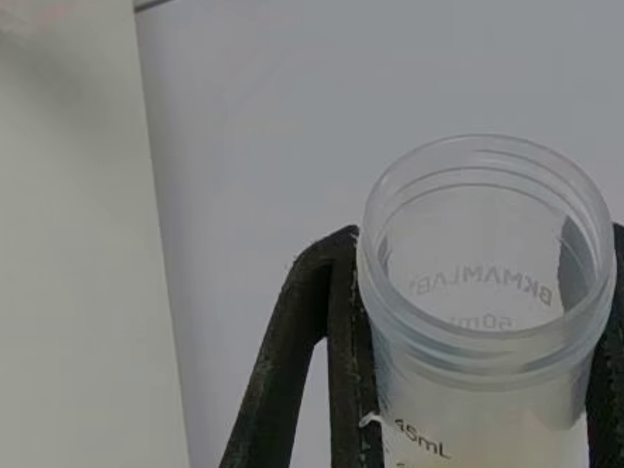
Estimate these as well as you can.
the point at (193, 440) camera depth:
439 millimetres
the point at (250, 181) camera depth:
454 millimetres
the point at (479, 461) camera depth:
112 millimetres
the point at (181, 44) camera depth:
484 millimetres
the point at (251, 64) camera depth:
465 millimetres
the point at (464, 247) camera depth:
123 millimetres
